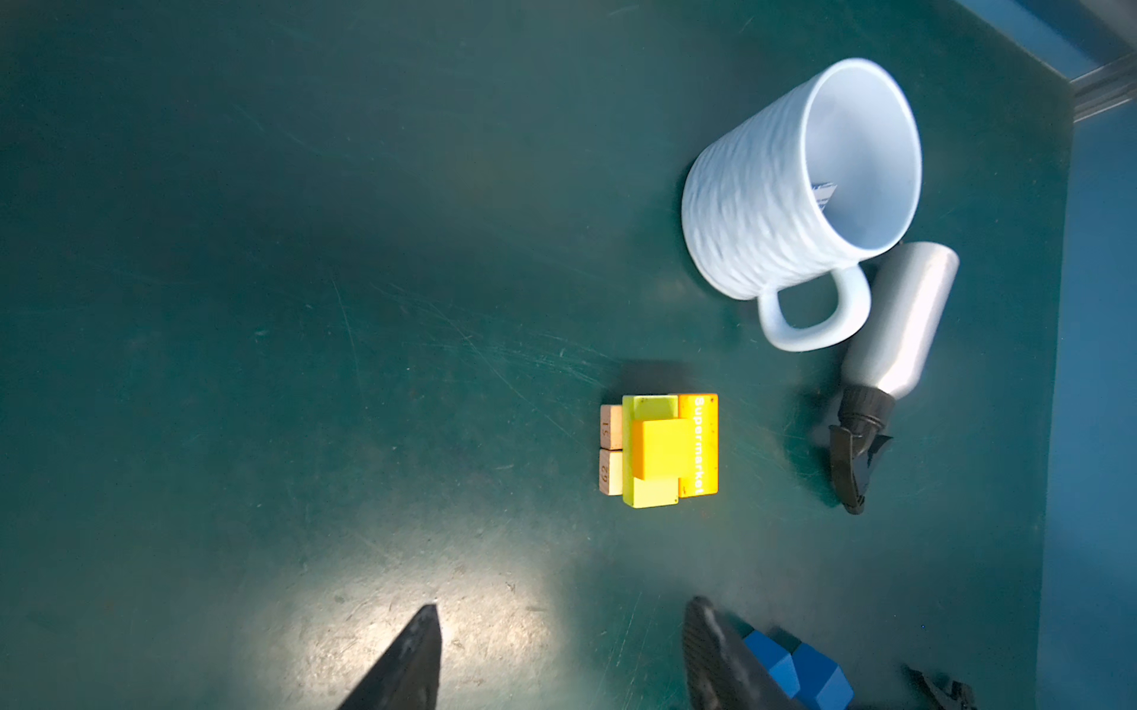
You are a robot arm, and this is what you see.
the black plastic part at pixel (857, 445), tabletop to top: 3.6 cm
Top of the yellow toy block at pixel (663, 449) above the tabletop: 4.1 cm
